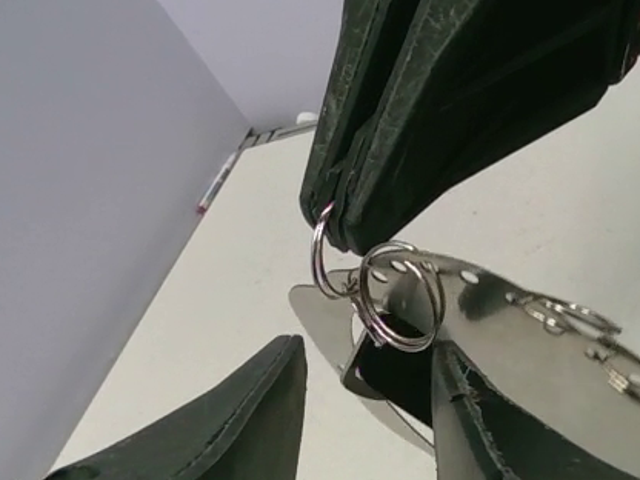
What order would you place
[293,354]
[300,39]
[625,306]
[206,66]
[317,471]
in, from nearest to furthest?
[293,354], [625,306], [317,471], [300,39], [206,66]

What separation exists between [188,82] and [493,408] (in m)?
0.96

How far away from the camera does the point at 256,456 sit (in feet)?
0.33

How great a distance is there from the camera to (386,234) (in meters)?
0.14

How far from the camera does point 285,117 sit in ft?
3.40

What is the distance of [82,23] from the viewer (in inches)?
33.93

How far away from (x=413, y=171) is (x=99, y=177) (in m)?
0.77

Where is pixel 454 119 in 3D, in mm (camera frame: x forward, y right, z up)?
(140, 29, 25)

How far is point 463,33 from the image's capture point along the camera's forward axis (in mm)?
127

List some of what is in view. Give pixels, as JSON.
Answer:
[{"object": "key", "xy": [394, 359]}, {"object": "plate", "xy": [539, 359]}]

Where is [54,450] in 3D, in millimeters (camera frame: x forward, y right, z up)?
(754, -291, -233)

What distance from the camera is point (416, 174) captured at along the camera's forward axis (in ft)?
0.46

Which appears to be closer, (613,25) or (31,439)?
(613,25)

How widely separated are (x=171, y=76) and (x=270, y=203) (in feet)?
0.87

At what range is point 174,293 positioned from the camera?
823 millimetres

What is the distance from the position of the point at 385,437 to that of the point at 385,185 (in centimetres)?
39.8

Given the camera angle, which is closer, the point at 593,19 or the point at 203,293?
the point at 593,19

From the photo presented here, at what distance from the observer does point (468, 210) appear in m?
0.63
